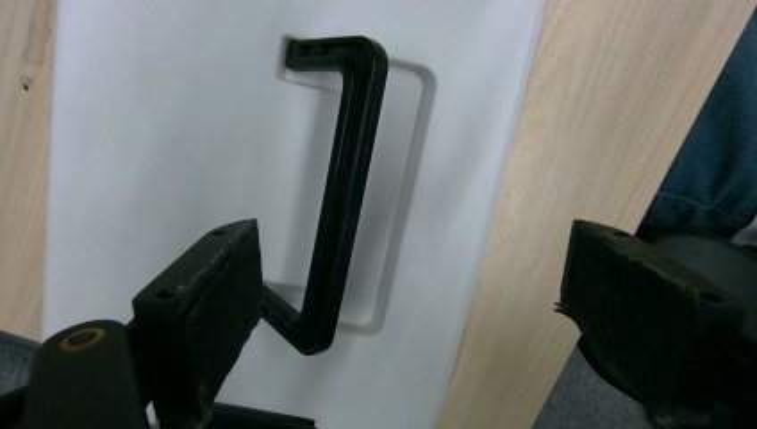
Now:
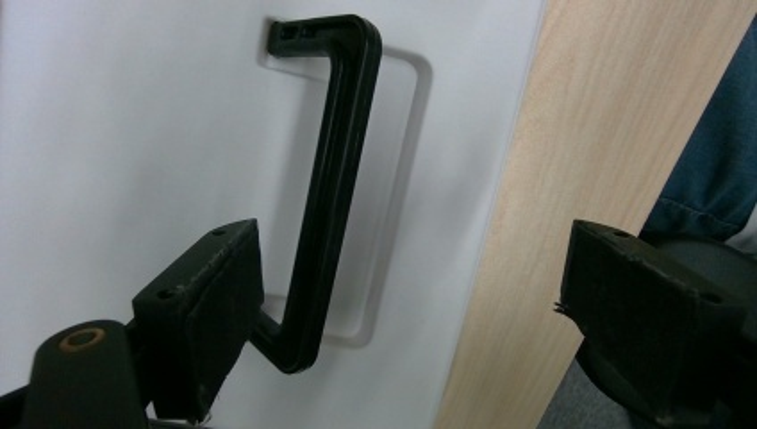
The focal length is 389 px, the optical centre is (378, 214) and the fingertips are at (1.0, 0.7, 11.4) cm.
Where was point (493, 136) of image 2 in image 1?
[494, 139]
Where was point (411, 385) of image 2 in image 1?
[419, 369]
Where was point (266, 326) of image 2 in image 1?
[287, 313]
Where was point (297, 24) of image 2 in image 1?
[312, 42]
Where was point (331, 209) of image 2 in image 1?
[344, 208]
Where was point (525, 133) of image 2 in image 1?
[526, 134]
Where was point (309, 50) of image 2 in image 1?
[323, 66]
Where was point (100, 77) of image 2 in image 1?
[137, 92]
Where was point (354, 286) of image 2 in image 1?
[366, 278]
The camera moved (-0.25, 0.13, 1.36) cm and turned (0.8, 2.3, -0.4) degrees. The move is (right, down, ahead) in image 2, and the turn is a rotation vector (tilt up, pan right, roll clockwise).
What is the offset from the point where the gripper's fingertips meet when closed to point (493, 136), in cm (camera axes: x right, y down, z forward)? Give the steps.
Same point in image 1: (494, 139)
Lens distortion: small
With the camera's turn undone = (494, 139) rotated by (-0.8, -2.3, 0.4) degrees = (477, 146)
Parallax in x = 477 - 493 = -16 px
Pixels from centre = 477 - 378 = 99 px
Depth = (focal length * move right - pixels from centre * move ahead) / parallax = (389 * (-0.25) - 99 * 1.36) / (-16) = (-97.25 - 134.64) / (-16) = -231.89 / (-16) = 14.5 cm
Right of the camera = (x - centre x) * depth / focal length = (493 - 378) * 14.5 / 389 = 4.3 cm
Down from the camera = (y - centre y) * depth / focal length = (136 - 214) * 14.5 / 389 = -2.9 cm
From the fingertips = (right, down, depth) - fingertips = (4.3, -2.9, 14.5) - (1.0, 0.7, 11.4) = (3.3, -3.6, 3.1) cm
Would closing now pinch that exact spot? no
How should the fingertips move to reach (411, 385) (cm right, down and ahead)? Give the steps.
Same point in image 1: (419, 369)
Lens distortion: small
With the camera's turn undone = (419, 369) rotated by (-0.8, -2.3, 0.4) degrees = (402, 375)
Parallax in y = 375 - 385 = -10 px
Pixels from centre = 375 - 214 = 161 px
Depth = (focal length * move down - pixels from centre * move ahead) / parallax = (389 * 0.13 - 161 * 1.36) / (-10) = (50.57 - 218.96) / (-10) = -168.39 / (-10) = 16.8 cm
Right of the camera = (x - centre x) * depth / focal length = (411 - 378) * 16.8 / 389 = 1.4 cm
Down from the camera = (y - centre y) * depth / focal length = (385 - 214) * 16.8 / 389 = 7.4 cm
From the fingertips = (right, down, depth) - fingertips = (1.4, 7.4, 16.8) - (1.0, 0.7, 11.4) = (0.4, 6.7, 5.4) cm
Would closing now pinch that exact spot? no
